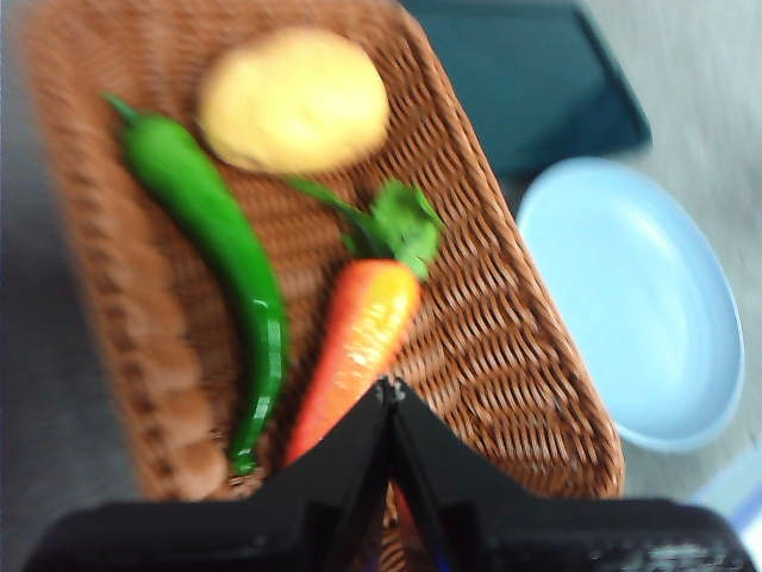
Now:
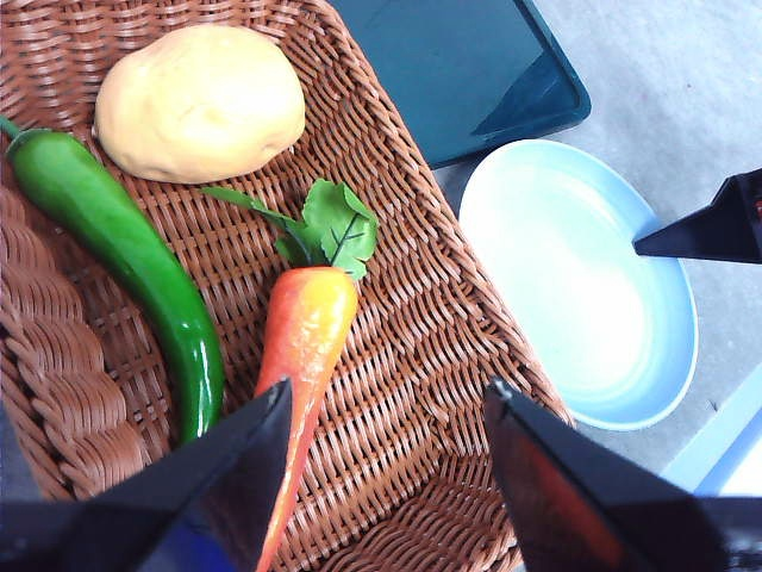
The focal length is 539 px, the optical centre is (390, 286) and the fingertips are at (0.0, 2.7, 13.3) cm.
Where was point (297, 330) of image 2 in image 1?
[360, 316]
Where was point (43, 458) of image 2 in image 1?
[132, 406]
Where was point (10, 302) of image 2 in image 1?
[121, 263]
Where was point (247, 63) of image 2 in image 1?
[339, 66]
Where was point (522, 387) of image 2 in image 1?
[569, 396]
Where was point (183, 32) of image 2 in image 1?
[283, 33]
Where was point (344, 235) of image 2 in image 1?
[409, 234]
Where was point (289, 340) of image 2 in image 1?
[353, 325]
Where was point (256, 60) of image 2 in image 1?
[347, 65]
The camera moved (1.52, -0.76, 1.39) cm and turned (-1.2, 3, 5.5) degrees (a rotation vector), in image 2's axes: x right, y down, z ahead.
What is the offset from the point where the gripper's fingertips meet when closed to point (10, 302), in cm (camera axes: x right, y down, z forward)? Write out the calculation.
Match in image 1: (121, 263)
Lens distortion: small
With the camera's turn undone = (121, 263) rotated by (1.2, -3, -5.5) degrees = (83, 279)
Shift in x = 83 - 10 = 73 px
Pixels from centre = 83 - 390 = -307 px
Depth = (focal length · move right - pixels from centre · move ahead) / shift = (539 · 1.52 - (-307) · 1.39) / 73 = (819.28 - (-426.73)) / 73 = 1246.01 / 73 = 17.1 cm
Right of the camera = (x - centre x) · depth / focal length = (10 - 390) · 17.1 / 539 = -12.1 cm
Down from the camera = (y - centre y) · depth / focal length = (302 - 286) · 17.1 / 539 = 0.5 cm
Offset = (right, down, depth) - fingertips = (-12.1, 0.5, 17.1) - (0.0, 2.7, 13.3) = (-12.1, -2.2, 3.8) cm
Would closing now pinch that exact spot? no
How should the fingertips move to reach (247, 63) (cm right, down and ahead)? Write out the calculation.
Match in image 1: (339, 66)
Lens distortion: small
With the camera's turn undone = (339, 66) rotated by (1.2, -3, -5.5) degrees = (288, 58)
Shift in x = 288 - 247 = 41 px
Pixels from centre = 288 - 390 = -102 px
Depth = (focal length · move right - pixels from centre · move ahead) / shift = (539 · 1.52 - (-102) · 1.39) / 41 = (819.28 - (-141.78)) / 41 = 961.06 / 41 = 23.4 cm
Right of the camera = (x - centre x) · depth / focal length = (247 - 390) · 23.4 / 539 = -6.2 cm
Down from the camera = (y - centre y) · depth / focal length = (63 - 286) · 23.4 / 539 = -9.7 cm
Offset = (right, down, depth) - fingertips = (-6.2, -9.7, 23.4) - (0.0, 2.7, 13.3) = (-6.2, -12.4, 10.1) cm
Would closing now pinch that exact spot? no
